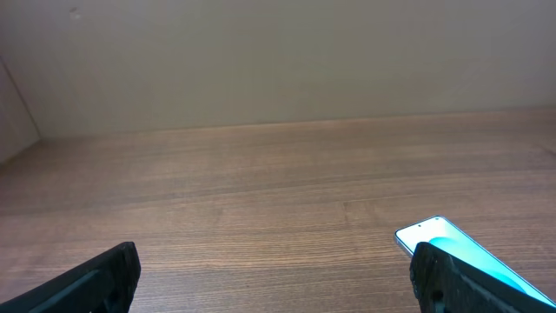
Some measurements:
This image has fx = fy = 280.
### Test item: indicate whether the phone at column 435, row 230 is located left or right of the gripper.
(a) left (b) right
b

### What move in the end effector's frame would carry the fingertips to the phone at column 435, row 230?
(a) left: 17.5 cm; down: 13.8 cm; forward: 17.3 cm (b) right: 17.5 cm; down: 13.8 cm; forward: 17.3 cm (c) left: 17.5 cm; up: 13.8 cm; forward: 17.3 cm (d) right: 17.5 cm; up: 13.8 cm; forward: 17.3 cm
b

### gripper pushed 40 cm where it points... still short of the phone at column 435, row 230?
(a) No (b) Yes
a

